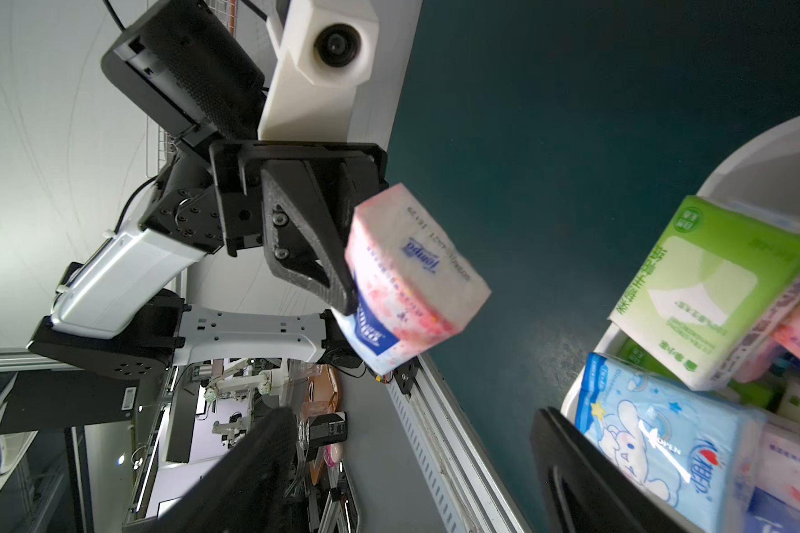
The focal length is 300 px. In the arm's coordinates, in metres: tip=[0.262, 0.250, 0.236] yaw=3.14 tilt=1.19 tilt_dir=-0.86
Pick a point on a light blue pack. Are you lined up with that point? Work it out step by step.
Light blue pack: at (680, 440)
Going straight down, the gripper lands at: (638, 405)
Offset right in the picture ≈ 0.016 m
Offset up in the picture ≈ -0.013 m
Picture right, in the arm's axes = (cos(yaw), sin(yaw)) = (cos(3.14), sin(3.14)) = (-1.000, 0.002)
Picture up, in the arm's axes = (-sin(yaw), cos(yaw)) = (-0.002, -1.000)
Move = offset right · picture right + offset up · picture up = 0.016 · (-1.000, 0.002) + (-0.013) · (-0.002, -1.000) = (-0.016, 0.013) m
New position = tip + move = (0.262, 0.250) + (-0.016, 0.013) = (0.246, 0.263) m
Distance to move = √((-0.016)² + 0.013²) = 0.021 m
Lined up (within 0.02 m)? 0.021 ≥ 0.02, so no
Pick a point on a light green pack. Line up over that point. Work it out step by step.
Light green pack: at (728, 271)
Going straight down, the gripper lands at: (638, 405)
Offset right in the picture ≈ 0.050 m
Offset up in the picture ≈ 0.057 m
Picture right, in the arm's axes = (cos(yaw), sin(yaw)) = (cos(3.14), sin(3.14)) = (-1.000, 0.002)
Picture up, in the arm's axes = (-sin(yaw), cos(yaw)) = (-0.002, -1.000)
Move = offset right · picture right + offset up · picture up = 0.050 · (-1.000, 0.002) + 0.057 · (-0.002, -1.000) = (-0.050, -0.057) m
New position = tip + move = (0.262, 0.250) + (-0.050, -0.057) = (0.212, 0.193) m
Distance to move = √((-0.050)² + (-0.057)²) = 0.076 m
Lined up already (within 0.02 m)? 0.076 ≥ 0.02, so no
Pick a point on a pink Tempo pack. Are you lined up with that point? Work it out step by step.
Pink Tempo pack: at (398, 312)
Going straight down, the gripper lands at: (638, 405)
Offset right in the picture ≈ 0.000 m
Offset up in the picture ≈ 0.034 m
Picture right, in the arm's axes = (cos(yaw), sin(yaw)) = (cos(3.14), sin(3.14)) = (-1.000, 0.002)
Picture up, in the arm's axes = (-sin(yaw), cos(yaw)) = (-0.002, -1.000)
Move = offset right · picture right + offset up · picture up = 0.000 · (-1.000, 0.002) + 0.034 · (-0.002, -1.000) = (0.000, -0.034) m
New position = tip + move = (0.262, 0.250) + (0.000, -0.034) = (0.262, 0.216) m
Distance to move = √(0.000² + (-0.034)²) = 0.034 m
Lined up (within 0.02 m)? 0.034 ≥ 0.02, so no
